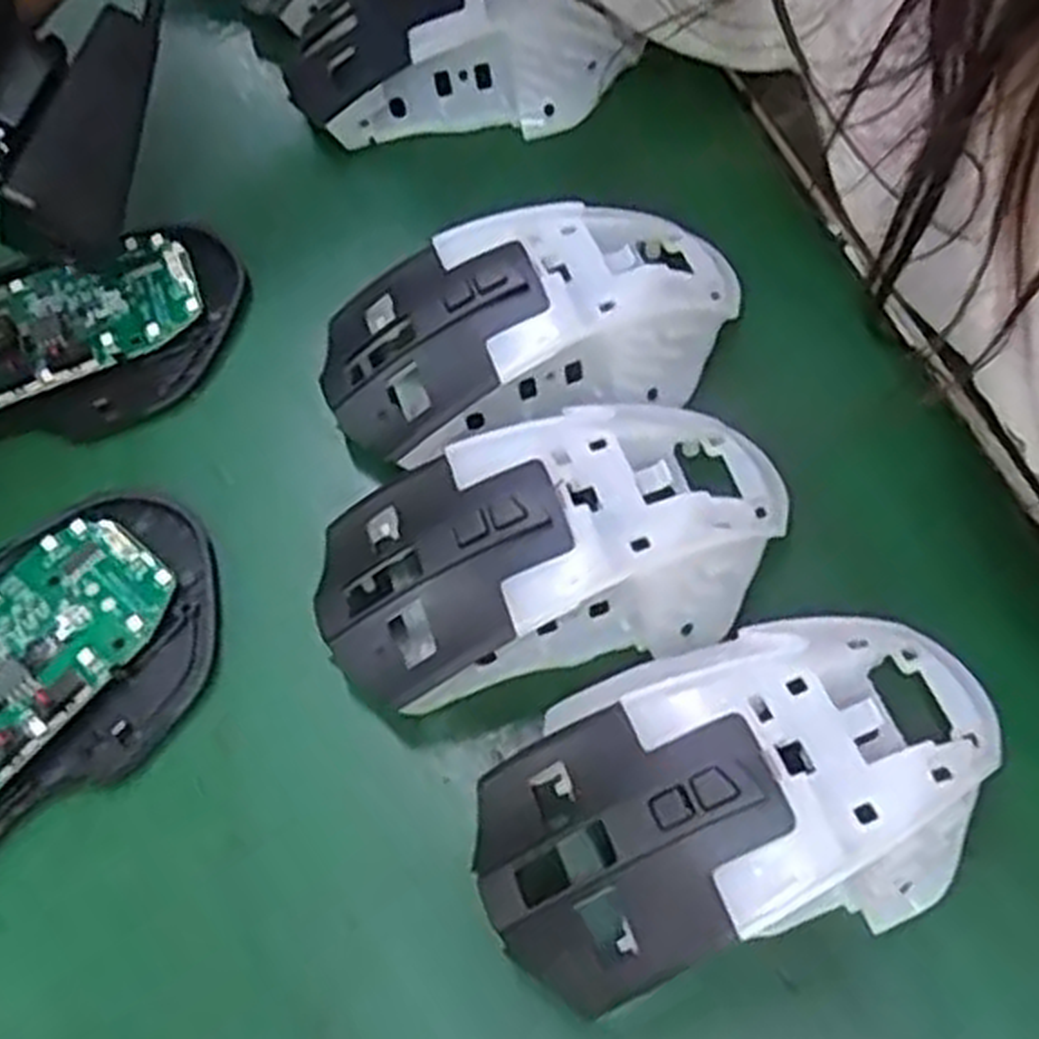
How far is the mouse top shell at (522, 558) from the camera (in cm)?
25.4
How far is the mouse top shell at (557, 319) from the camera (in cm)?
28.8
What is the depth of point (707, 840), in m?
0.203
